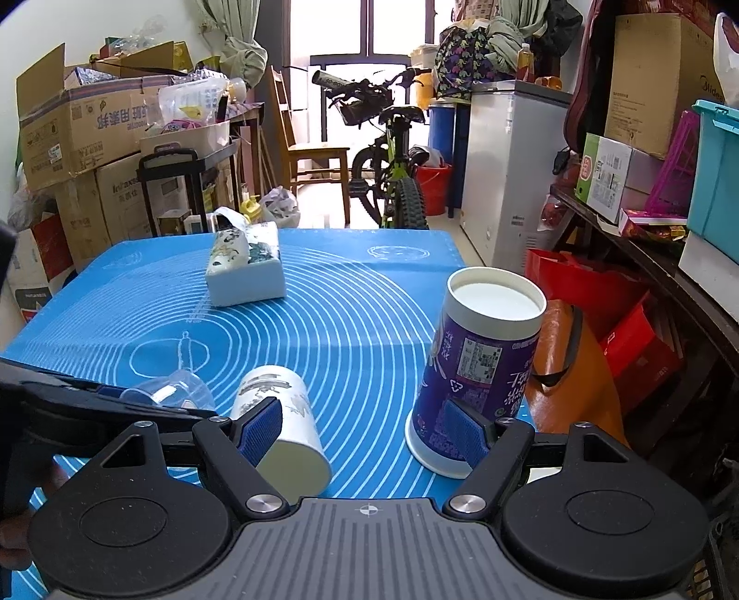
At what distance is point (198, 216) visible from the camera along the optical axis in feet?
2.646

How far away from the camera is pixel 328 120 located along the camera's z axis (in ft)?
8.383

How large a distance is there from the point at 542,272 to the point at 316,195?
1.665 metres

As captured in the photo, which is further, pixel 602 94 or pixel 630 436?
pixel 602 94

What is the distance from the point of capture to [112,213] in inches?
26.90

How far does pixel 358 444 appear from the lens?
0.236 meters

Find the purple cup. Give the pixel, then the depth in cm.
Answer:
(476, 379), 17.0 cm

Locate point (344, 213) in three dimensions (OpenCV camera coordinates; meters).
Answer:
(-0.137, -0.614, 1.833)

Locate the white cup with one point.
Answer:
(282, 425)

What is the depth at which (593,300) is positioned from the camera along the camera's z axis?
78.7 centimetres

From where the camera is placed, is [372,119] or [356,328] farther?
[372,119]

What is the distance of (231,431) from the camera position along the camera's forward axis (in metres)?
0.097

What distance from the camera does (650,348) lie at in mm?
522

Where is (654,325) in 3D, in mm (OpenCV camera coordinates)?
(629, 1, 570)

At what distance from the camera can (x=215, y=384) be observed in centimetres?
27.7

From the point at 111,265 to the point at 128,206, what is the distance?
1.230 feet

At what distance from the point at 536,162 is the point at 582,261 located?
45.3 centimetres

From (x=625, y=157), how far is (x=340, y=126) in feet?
8.314

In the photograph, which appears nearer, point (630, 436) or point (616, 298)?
point (630, 436)
